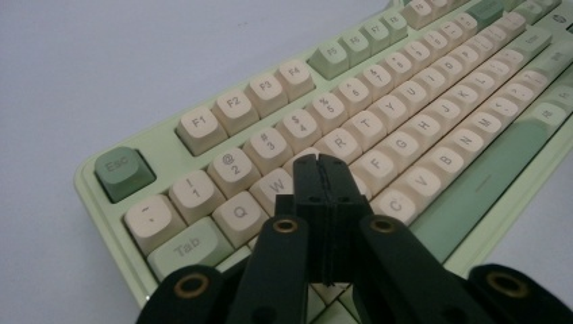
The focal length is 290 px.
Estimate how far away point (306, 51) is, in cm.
17.7
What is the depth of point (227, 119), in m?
0.138
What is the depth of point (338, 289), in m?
0.096
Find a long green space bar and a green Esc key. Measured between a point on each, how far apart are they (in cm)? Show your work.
Long green space bar: pixel (487, 182), depth ~ 13.2 cm
Green Esc key: pixel (123, 173), depth ~ 11.7 cm
Gap in the image plane ~ 15.7 cm
Depth gap = 13.2 - 11.7 = 1.5 cm
Straight-line distance = sqrt(gap in the image plane**2 + depth gap**2) = sqrt(15.7**2 + 1.5**2) = 15.8 cm
